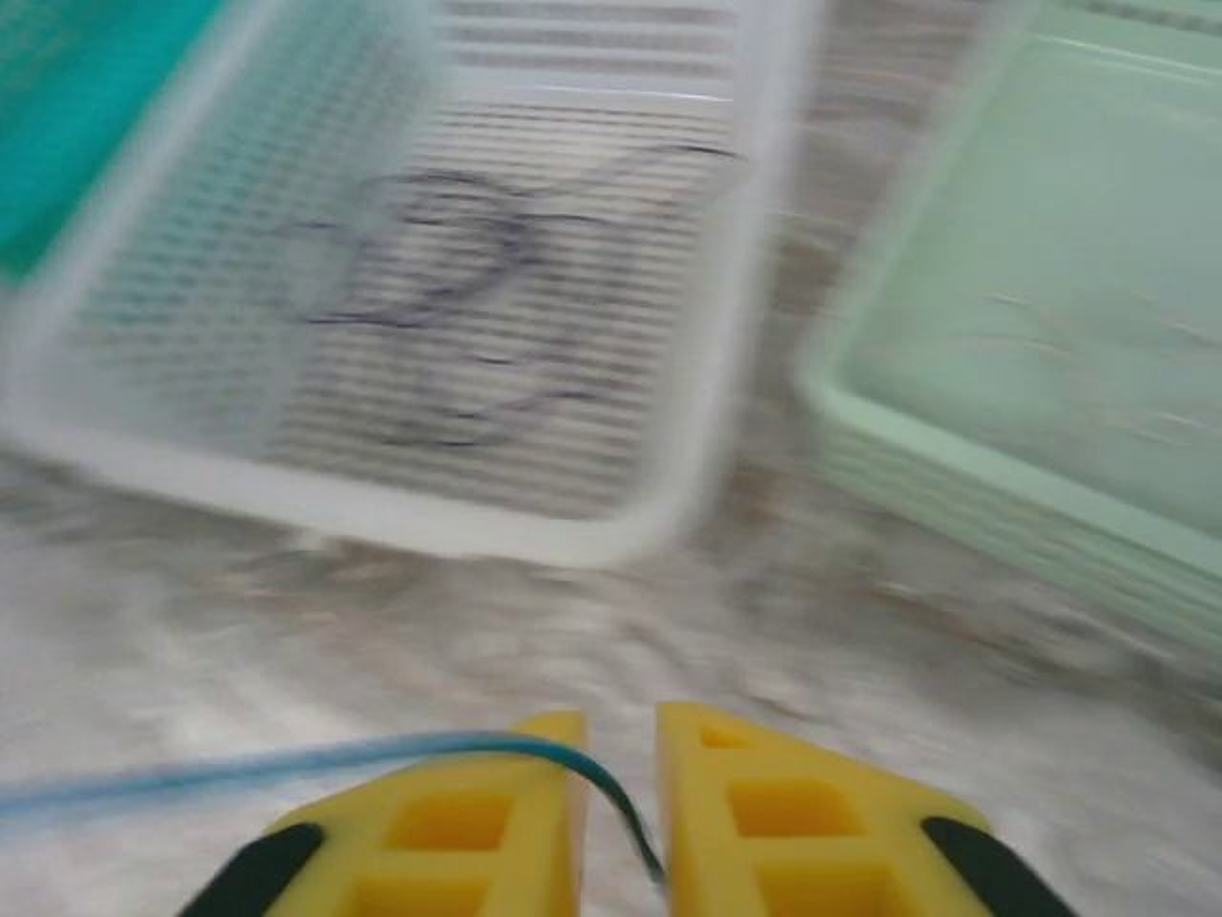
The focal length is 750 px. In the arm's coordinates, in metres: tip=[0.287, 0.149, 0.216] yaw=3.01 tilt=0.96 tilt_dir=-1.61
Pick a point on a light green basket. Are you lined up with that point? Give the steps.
Light green basket: at (1012, 390)
Spot straight below the gripper: (700, 828)
Error right in the picture ≈ 0.148 m
Error up in the picture ≈ 0.167 m
Picture right, in the arm's axes = (cos(yaw), sin(yaw)) = (cos(3.01), sin(3.01)) = (-0.991, 0.131)
Picture up, in the arm's axes = (-sin(yaw), cos(yaw)) = (-0.131, -0.991)
Move = error right × picture right + error up × picture up = 0.148 × (-0.991, 0.131) + 0.167 × (-0.131, -0.991) = (-0.169, -0.146) m
Target = tip + move = (0.287, 0.149) + (-0.169, -0.146) = (0.118, 0.003) m
Length of the move = √((-0.169)² + (-0.146)²) = 0.223 m
Lined up (within 0.02 m)? 0.223 ≥ 0.02, so no
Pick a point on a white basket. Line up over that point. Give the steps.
White basket: at (188, 363)
Spot straight below the gripper: (700, 828)
Error right in the picture ≈ -0.209 m
Error up in the picture ≈ 0.186 m
Picture right, in the arm's axes = (cos(yaw), sin(yaw)) = (cos(3.01), sin(3.01)) = (-0.991, 0.131)
Picture up, in the arm's axes = (-sin(yaw), cos(yaw)) = (-0.131, -0.991)
Move = error right × picture right + error up × picture up = -0.209 × (-0.991, 0.131) + 0.186 × (-0.131, -0.991) = (0.183, -0.212) m
Target = tip + move = (0.287, 0.149) + (0.183, -0.212) = (0.470, -0.063) m
Length of the move = √(0.183² + (-0.212)²) = 0.280 m
Lined up before moving (within 0.02 m)? 0.280 ≥ 0.02, so no
